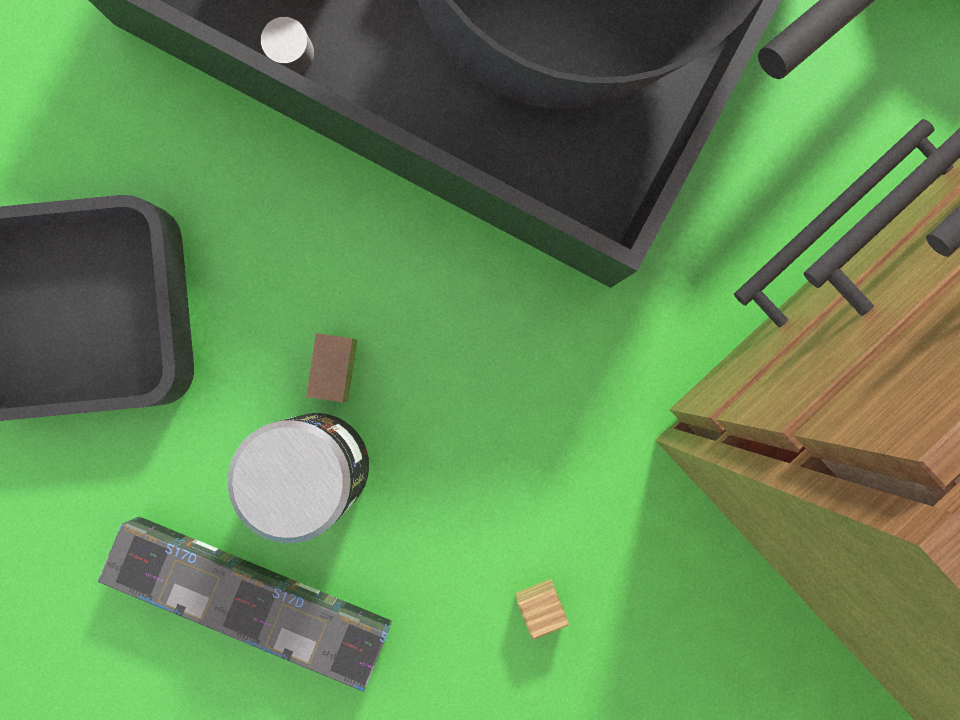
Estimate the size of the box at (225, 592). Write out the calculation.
Physical size ≈ 19.3 cm
Edges: (112, 546), (378, 656)
Size in the image = √((378 - 112)² + (656 - 546)²) = 288 px
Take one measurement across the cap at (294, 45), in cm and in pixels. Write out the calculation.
Physical size ≈ 3.7 cm
Edges: (263, 29), (313, 55)
Size in the image = √((313 - 263)² + (55 - 29)²) = 56 px
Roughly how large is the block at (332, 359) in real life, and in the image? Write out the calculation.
Physical size ≈ 4.3 cm
Edges: (327, 399), (336, 336)
Size in the image = √((336 - 327)² + (399 - 336)²) = 64 px
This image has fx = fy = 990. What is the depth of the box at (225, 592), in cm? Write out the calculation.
Distance = focal length · physical size / size in the image = 990 · 19.3 / 288 = 66.3 cm
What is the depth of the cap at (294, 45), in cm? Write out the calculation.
Distance = focal length · physical size / size in the image = 990 · 3.7 / 56 = 65.4 cm
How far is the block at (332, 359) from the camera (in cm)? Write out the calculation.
Distance = focal length · physical size / size in the image = 990 · 4.3 / 64 = 66.5 cm
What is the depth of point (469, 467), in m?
0.701
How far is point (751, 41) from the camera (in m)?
0.584
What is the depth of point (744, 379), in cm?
57.9
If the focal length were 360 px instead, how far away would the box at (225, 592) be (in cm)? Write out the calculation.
Distance = focal length · physical size / size in the image = 360 · 19.3 / 288 = 24.1 cm
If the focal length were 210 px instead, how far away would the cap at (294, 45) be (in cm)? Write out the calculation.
Distance = focal length · physical size / size in the image = 210 · 3.7 / 56 = 13.9 cm
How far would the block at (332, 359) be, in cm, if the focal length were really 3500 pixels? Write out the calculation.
Distance = focal length · physical size / size in the image = 3500 · 4.3 / 64 = 235.2 cm
